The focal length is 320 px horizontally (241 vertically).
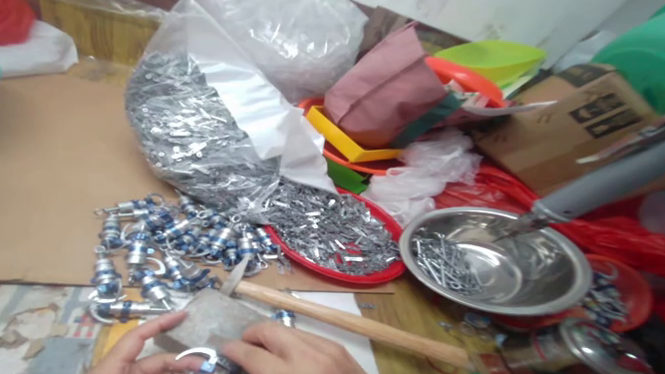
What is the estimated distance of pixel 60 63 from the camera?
0.535 m

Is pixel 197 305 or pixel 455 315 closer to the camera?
pixel 197 305

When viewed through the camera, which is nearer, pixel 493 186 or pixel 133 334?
pixel 133 334

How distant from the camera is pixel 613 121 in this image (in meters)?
0.517

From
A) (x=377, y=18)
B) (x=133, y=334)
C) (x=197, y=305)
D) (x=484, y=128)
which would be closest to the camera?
(x=133, y=334)

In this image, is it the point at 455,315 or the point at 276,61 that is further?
the point at 276,61

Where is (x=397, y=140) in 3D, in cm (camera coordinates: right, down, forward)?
(9.4, -9.2, 53.8)

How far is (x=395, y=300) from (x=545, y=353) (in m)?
0.154

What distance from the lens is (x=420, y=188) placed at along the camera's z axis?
545 mm

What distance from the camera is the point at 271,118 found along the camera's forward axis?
0.453 meters

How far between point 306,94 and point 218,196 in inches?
13.25

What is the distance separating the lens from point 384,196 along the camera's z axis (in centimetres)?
55.5

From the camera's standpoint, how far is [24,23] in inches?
19.04

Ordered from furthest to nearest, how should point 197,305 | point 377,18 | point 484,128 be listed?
point 377,18 > point 484,128 > point 197,305

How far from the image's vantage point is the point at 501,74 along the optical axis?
67.1cm

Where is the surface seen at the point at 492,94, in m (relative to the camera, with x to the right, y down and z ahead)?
(0.226, -0.177, 0.557)

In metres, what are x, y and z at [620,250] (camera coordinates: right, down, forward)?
(0.405, 0.128, 0.545)

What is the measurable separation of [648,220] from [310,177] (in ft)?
1.850

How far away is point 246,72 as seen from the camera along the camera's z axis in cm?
45.7

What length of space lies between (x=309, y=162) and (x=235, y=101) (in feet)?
0.490

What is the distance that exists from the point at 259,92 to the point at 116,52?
46.8 cm

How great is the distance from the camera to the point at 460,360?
316 mm

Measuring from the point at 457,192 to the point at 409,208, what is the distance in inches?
3.57
